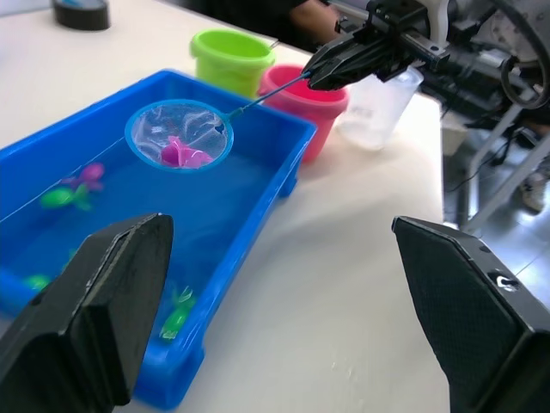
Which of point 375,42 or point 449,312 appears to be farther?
point 375,42

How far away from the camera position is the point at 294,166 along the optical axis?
0.300 meters

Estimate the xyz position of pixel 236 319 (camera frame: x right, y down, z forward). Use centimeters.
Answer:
(-2.4, 7.8, 23.9)

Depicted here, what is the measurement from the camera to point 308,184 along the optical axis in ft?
1.252

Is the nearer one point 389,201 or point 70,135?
point 70,135

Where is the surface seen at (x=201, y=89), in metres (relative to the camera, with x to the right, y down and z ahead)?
(-0.074, -0.128, 0.360)

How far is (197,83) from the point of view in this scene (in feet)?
1.176

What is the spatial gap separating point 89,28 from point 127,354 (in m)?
0.678

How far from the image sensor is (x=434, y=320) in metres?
0.080

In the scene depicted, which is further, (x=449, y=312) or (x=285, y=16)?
(x=285, y=16)

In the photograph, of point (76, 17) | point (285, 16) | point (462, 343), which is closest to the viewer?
point (462, 343)

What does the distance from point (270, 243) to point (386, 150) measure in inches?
11.04

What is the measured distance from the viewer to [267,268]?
11.07 inches

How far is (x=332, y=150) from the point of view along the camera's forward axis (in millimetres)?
454

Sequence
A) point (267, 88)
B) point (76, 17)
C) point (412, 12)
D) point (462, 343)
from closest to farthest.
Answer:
1. point (462, 343)
2. point (412, 12)
3. point (267, 88)
4. point (76, 17)

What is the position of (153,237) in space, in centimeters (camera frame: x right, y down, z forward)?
(-2.9, 0.7, 8.3)

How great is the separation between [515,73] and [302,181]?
219 millimetres

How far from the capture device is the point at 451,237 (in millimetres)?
78

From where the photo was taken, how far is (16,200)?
248mm

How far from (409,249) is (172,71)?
34.7 centimetres

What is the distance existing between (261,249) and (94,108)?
0.184m

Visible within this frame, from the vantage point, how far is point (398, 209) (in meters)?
0.391

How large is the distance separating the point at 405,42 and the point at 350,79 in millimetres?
50
